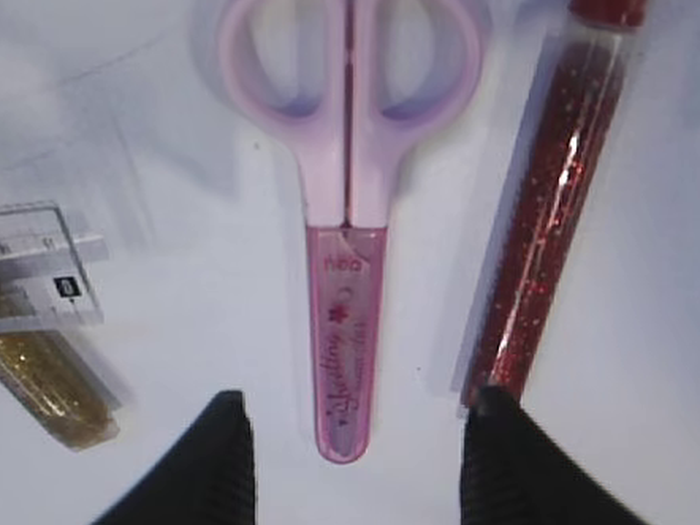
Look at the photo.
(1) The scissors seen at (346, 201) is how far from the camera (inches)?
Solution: Looks like 6.7 inches.
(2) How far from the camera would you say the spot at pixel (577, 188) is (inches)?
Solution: The spot at pixel (577, 188) sits about 6.3 inches away.
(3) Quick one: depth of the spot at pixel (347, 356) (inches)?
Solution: Looks like 7.3 inches.
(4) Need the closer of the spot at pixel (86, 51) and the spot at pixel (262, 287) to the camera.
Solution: The spot at pixel (86, 51) is nearer the lens.
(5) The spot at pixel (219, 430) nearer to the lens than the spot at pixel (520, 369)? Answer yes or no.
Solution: yes
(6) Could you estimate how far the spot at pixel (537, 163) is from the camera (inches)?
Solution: Roughly 6.3 inches from the viewpoint.
